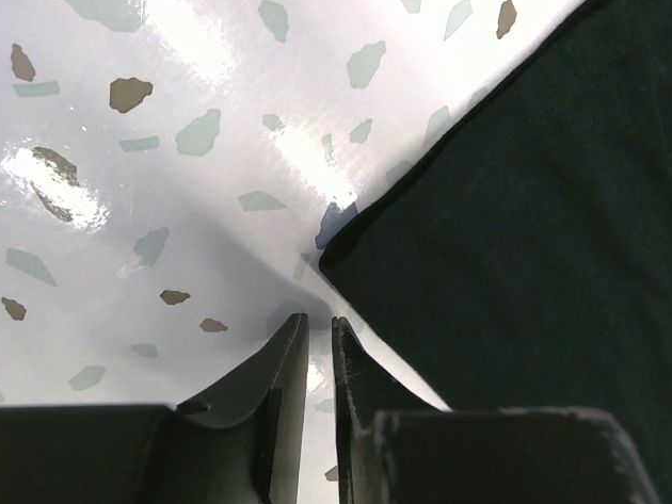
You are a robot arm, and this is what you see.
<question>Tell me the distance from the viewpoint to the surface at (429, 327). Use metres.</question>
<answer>0.166m or so.</answer>
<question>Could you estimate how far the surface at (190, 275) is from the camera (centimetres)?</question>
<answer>The depth is 13.6cm.</answer>
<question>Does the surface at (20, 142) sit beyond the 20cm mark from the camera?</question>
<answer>Nope</answer>
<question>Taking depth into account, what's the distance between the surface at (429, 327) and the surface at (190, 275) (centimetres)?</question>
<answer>It's about 9.3cm.</answer>
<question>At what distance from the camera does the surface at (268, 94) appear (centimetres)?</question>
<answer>Roughly 12.9cm.</answer>
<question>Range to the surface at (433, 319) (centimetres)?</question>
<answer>The surface at (433, 319) sits about 16.5cm away.</answer>
